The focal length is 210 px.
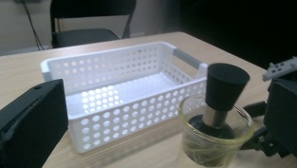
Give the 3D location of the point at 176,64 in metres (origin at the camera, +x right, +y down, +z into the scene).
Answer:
(0.073, -0.054, 0.551)

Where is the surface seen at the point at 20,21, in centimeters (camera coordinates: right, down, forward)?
(-89.4, -43.7, 139.2)

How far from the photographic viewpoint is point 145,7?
191.9cm

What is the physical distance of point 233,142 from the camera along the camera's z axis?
0.135 metres

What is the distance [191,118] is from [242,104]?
29.9 cm

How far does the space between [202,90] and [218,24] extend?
112.7cm

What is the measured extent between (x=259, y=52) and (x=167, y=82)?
2.751ft

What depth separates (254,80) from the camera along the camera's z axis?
0.506m

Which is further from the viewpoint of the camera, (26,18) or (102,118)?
(26,18)

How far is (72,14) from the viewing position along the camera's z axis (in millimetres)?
995

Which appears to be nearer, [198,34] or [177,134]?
[177,134]

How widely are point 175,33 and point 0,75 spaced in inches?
22.64

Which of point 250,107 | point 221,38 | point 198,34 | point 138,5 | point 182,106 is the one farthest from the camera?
point 138,5

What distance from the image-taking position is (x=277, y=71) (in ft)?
0.859

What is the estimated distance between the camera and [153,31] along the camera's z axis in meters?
2.108

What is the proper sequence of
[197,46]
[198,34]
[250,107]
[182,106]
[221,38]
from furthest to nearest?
[198,34], [221,38], [197,46], [250,107], [182,106]

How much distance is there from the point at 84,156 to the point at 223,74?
23.0 cm

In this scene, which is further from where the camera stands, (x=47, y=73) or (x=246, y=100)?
(x=246, y=100)

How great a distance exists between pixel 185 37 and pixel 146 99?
52.7 centimetres

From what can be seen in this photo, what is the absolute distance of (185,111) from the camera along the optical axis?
0.158 m

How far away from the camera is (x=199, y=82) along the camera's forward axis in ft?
1.096

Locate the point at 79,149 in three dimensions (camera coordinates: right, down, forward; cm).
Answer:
(-9.0, 8.6, 27.6)

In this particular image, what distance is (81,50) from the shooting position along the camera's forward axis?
574 mm
